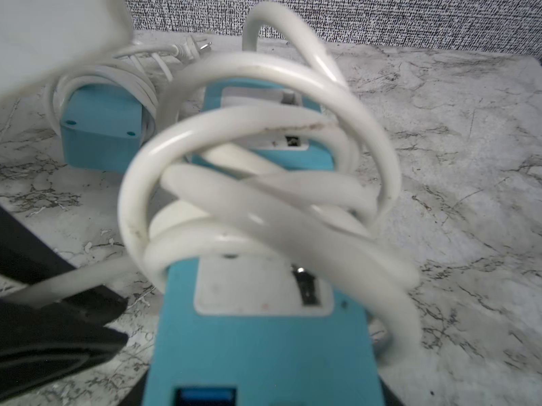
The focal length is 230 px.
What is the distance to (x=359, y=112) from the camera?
0.227 ft

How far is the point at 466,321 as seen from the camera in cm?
17.7

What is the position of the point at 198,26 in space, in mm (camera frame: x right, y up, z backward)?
(-122, 276, -368)

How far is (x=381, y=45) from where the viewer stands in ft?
1.227

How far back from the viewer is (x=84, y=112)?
170mm

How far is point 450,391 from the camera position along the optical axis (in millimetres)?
155

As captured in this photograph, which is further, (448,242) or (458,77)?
(458,77)

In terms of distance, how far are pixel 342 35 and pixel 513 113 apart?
0.247 m

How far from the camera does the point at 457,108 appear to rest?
30.2cm

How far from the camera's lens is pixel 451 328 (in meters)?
0.174

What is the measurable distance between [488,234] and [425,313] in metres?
0.099

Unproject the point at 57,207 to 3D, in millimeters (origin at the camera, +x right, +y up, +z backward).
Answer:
(-207, -5, -210)

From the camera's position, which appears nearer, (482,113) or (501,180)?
(501,180)

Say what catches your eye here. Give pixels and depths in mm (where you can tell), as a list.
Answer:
- cord (261, 183)
- strip (261, 344): 54 mm

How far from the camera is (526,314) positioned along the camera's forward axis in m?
0.181

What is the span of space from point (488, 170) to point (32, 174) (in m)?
0.485

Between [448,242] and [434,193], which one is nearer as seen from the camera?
[448,242]

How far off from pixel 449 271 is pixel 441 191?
0.257 ft
